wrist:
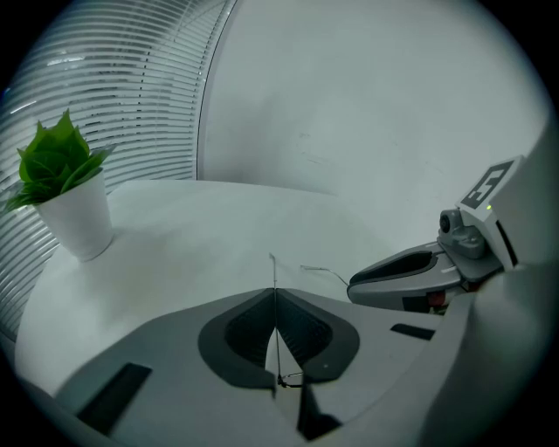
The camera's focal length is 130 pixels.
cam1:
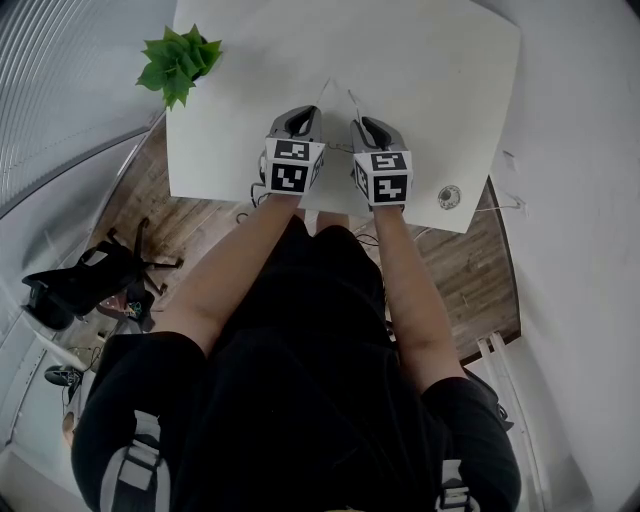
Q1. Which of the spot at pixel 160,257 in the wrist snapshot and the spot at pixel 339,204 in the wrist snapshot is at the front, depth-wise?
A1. spot at pixel 160,257 in the wrist snapshot

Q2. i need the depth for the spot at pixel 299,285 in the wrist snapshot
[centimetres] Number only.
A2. 15.5

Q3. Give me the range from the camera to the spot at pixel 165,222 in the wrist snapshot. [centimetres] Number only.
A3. 18.1

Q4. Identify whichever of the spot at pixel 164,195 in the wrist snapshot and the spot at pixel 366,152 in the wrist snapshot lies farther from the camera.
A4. spot at pixel 366,152 in the wrist snapshot

